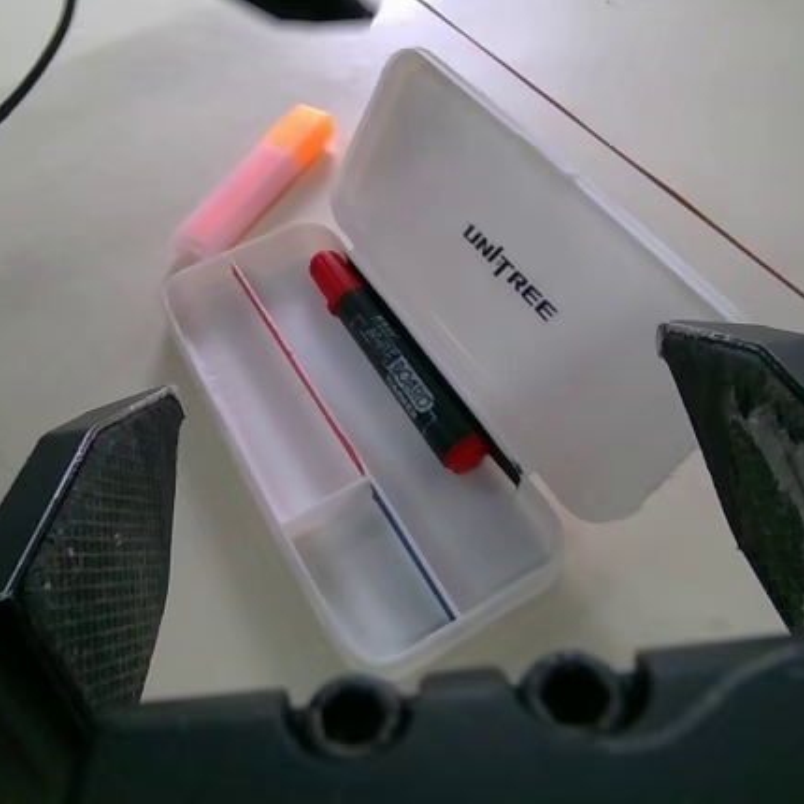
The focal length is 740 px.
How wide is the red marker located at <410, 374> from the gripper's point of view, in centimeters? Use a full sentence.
Side to side, the width of the red marker located at <410, 374> is about 1.9 cm.
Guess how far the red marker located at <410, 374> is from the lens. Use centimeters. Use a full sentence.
From the viewpoint of this photo, the red marker located at <410, 374> is 29.5 cm away.
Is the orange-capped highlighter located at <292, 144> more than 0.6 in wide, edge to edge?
Yes.
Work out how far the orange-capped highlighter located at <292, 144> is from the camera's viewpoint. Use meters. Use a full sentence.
From the lens, the orange-capped highlighter located at <292, 144> is about 0.385 m away.
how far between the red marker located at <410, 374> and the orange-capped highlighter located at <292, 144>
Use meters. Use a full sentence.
A straight line from the red marker located at <410, 374> to the orange-capped highlighter located at <292, 144> would be 0.158 m long.
